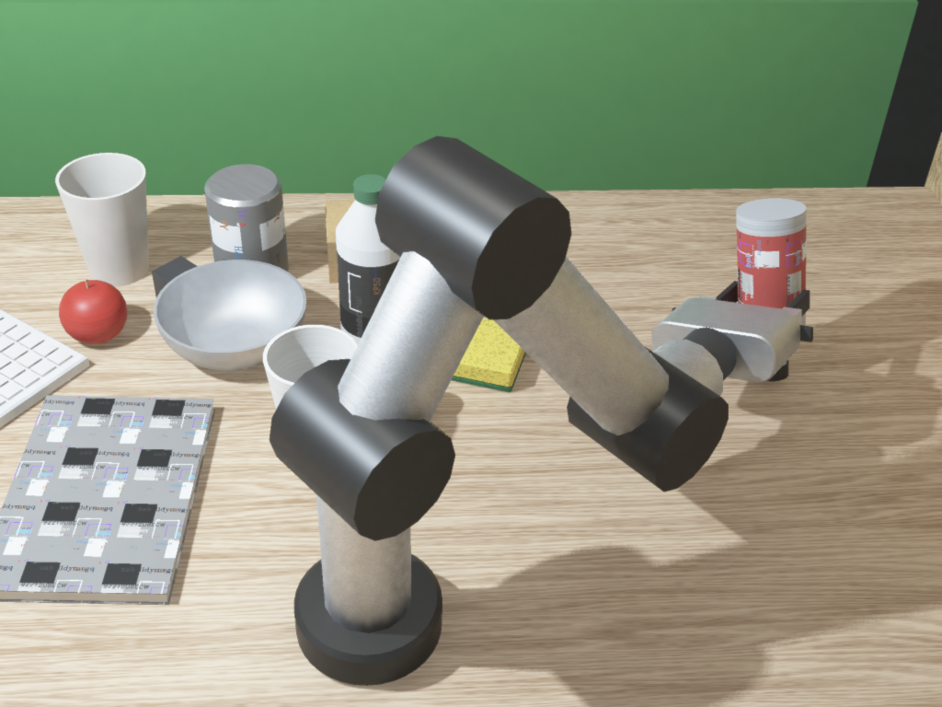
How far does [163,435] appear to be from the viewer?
103.6cm

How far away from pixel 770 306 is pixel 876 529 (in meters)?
0.215

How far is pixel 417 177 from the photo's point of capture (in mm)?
726

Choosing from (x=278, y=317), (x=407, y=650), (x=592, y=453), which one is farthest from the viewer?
(x=278, y=317)

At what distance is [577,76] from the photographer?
1505mm

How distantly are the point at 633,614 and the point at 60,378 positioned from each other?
0.555 metres

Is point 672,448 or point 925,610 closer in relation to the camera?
point 672,448

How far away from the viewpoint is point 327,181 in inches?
62.22

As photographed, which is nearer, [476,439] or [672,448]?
[672,448]

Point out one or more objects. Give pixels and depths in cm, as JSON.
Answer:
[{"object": "can", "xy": [246, 215], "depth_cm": 115.0}, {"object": "bottle", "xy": [771, 255], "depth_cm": 105.4}]

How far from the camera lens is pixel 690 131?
61.68 inches

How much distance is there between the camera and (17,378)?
1.082 metres

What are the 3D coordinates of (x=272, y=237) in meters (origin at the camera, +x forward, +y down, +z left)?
(1.181, -0.114, 0.195)

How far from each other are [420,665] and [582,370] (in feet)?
0.820

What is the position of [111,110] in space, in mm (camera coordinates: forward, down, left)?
(1494, -301, 446)

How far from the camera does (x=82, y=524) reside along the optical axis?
958 mm

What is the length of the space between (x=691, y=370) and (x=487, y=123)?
0.705m

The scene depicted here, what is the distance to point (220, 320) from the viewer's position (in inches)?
46.11
